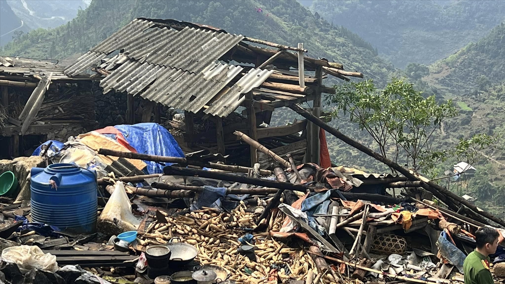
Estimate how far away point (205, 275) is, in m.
5.293
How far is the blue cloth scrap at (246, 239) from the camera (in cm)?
703.1
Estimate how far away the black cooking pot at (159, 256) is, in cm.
544.5
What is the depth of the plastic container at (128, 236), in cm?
638.3
